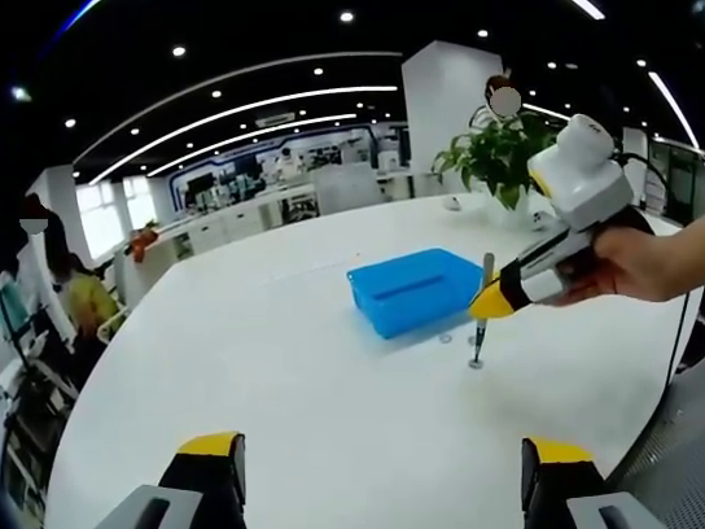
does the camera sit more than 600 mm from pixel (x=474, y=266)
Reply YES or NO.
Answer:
NO
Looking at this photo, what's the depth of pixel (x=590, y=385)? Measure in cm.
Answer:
18.0 cm, roughly.
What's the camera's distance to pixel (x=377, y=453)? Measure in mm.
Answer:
Estimated at 186 mm.
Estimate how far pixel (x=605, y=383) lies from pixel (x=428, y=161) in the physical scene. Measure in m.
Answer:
approx 3.340 m
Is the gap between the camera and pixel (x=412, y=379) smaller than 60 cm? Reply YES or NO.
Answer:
YES
